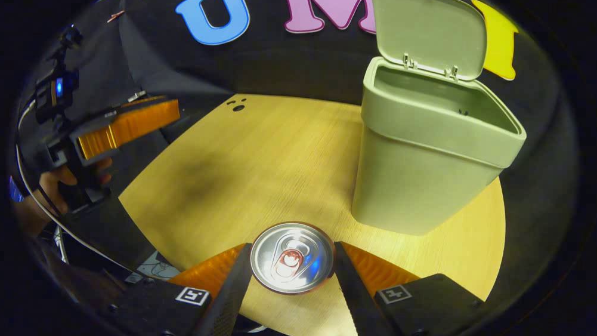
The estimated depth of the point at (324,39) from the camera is 41.5 centimetres.
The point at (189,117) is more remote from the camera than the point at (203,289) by 84.4 centimetres.
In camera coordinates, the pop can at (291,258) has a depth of 12.2 centimetres.
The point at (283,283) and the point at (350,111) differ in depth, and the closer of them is the point at (283,283).
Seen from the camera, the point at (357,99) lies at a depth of 58.8 centimetres.
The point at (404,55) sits 22.8 centimetres from the camera.
